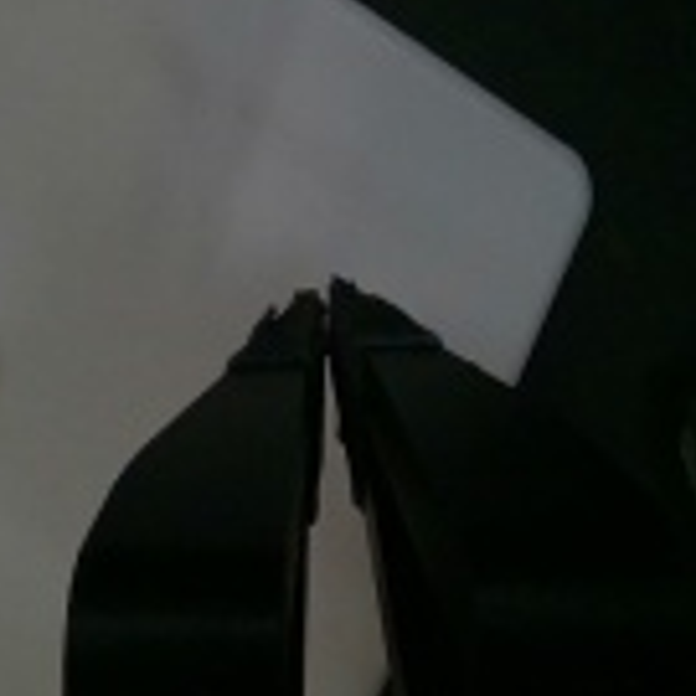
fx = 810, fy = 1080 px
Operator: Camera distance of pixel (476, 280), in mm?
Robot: approx. 178 millimetres
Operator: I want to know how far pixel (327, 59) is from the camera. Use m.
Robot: approx. 0.173 metres
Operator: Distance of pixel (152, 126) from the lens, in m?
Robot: approx. 0.175 metres
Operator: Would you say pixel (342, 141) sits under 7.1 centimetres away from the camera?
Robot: nope
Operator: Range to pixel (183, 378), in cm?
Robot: approx. 18.2 centimetres
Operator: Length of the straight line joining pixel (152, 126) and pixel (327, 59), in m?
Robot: approx. 0.040 metres
